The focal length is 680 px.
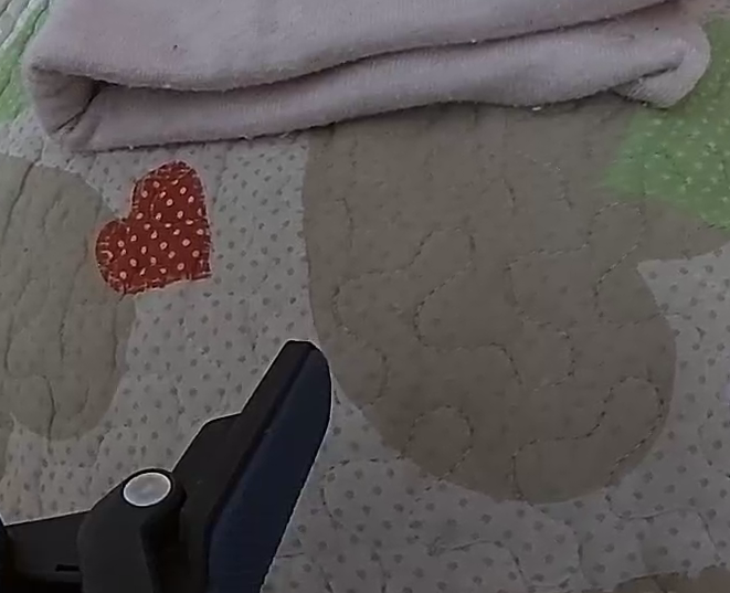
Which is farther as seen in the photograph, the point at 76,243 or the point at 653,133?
the point at 76,243

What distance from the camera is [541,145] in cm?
17.8

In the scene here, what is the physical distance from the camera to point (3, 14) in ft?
0.973

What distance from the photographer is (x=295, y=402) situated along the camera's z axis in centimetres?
10.3

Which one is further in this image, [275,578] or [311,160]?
[311,160]

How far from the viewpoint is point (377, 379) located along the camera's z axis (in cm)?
16.0

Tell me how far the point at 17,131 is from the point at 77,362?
0.368ft

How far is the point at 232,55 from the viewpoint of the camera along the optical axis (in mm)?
182

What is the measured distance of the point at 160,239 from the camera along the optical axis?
194 millimetres

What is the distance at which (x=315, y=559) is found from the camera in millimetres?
146

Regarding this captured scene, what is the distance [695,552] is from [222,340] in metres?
0.123

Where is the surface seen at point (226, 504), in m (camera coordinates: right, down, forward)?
(-0.018, 0.026, 0.080)

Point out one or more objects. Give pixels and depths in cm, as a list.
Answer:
- quilt (499, 251): 16.7 cm

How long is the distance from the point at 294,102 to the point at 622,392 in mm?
119

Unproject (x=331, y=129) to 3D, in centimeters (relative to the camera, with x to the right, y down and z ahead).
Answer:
(-1.1, -4.9, 19.9)

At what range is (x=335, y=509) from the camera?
150mm

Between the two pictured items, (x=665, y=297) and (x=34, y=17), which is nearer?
(x=665, y=297)

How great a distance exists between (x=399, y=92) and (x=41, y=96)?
11.9cm
